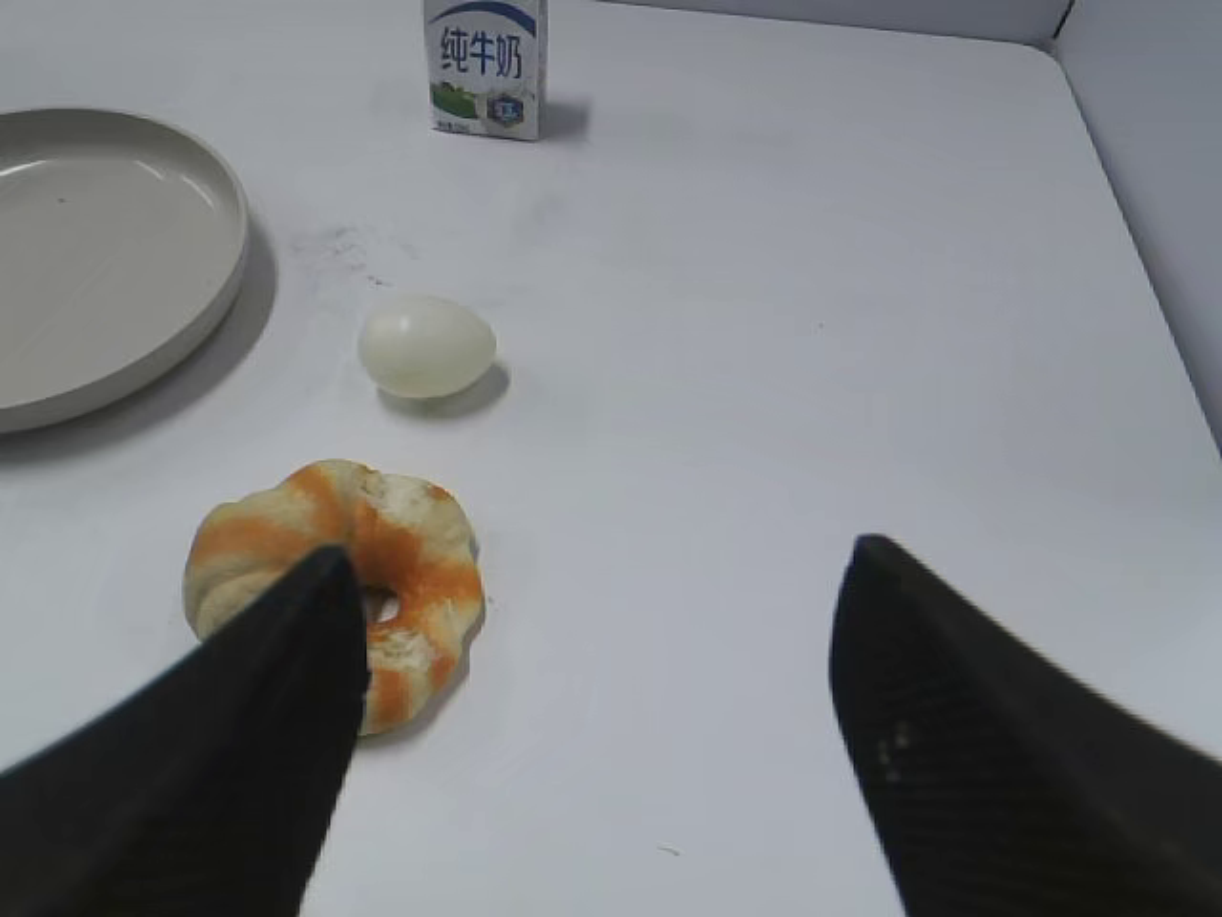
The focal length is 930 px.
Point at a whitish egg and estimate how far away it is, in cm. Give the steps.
Position in the image: (430, 346)
Opposite edges: (358, 348), (495, 348)
Apparent span = 495 - 358 = 137 px
Actual span ≈ 5.8 cm
Depth = focal length · actual span / apparent span = 930 · 5.8 / 137 = 39.4 cm
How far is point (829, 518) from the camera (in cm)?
39.3
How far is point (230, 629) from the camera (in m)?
0.096
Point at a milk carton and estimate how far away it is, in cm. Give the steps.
Position in the image: (487, 65)
Opposite edges: (428, 70), (545, 70)
Apparent span = 545 - 428 = 117 px
Actual span ≈ 6.5 cm
Depth = focal length · actual span / apparent span = 930 · 6.5 / 117 = 51.7 cm
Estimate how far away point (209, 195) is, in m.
0.481
